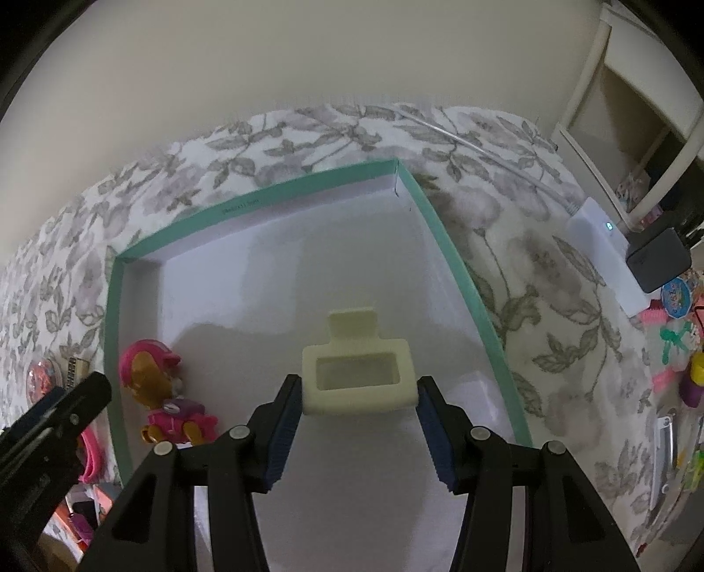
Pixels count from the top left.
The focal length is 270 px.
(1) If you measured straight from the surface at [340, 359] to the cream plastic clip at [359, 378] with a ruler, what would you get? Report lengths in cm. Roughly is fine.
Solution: 1 cm.
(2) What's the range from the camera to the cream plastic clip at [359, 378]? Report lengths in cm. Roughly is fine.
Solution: 12 cm.
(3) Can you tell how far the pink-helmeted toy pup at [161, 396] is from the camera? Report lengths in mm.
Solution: 114 mm.
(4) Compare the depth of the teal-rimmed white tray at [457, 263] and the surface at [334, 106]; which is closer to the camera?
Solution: The teal-rimmed white tray at [457, 263].
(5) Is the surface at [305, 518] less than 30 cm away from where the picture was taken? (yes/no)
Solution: Yes.
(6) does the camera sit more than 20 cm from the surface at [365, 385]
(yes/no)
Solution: No.
